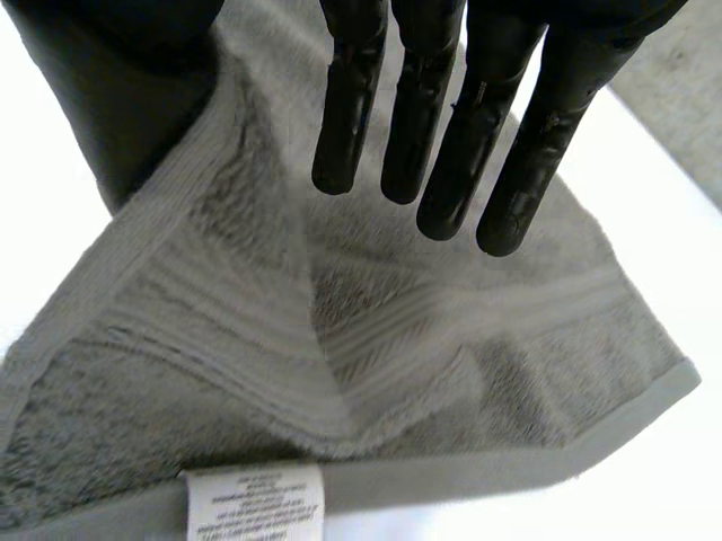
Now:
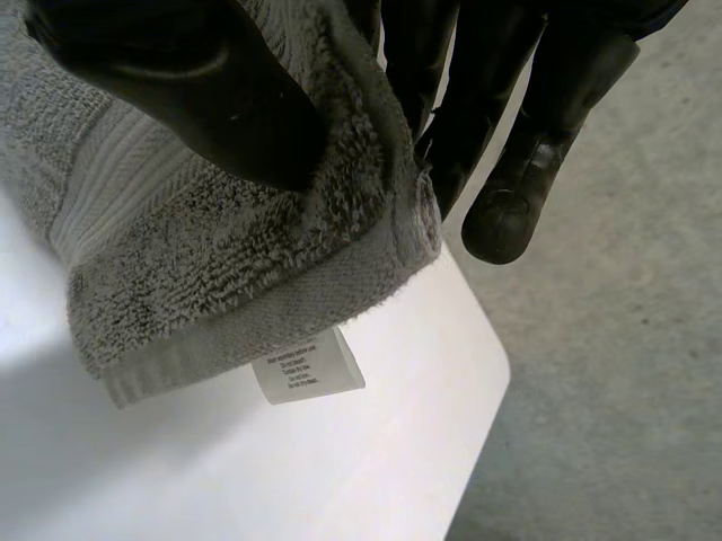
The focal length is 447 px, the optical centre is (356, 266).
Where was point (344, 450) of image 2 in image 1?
out of view
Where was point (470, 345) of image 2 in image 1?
out of view
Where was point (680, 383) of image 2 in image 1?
out of view
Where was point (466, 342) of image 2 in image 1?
out of view
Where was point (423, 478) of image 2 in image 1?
out of view
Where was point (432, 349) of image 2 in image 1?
out of view
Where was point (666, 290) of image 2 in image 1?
out of view
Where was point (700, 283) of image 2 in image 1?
out of view
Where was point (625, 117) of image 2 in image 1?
out of view
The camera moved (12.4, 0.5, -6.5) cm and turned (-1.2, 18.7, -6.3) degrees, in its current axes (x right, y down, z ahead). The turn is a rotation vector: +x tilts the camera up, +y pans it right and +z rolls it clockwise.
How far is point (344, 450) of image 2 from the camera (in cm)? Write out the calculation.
Same point in image 1: out of view, so can't triangulate
Depth by eye ≈ 39.0 cm
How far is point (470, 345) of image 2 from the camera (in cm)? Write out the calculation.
Same point in image 1: out of view, so can't triangulate
Depth by eye ≈ 66.4 cm
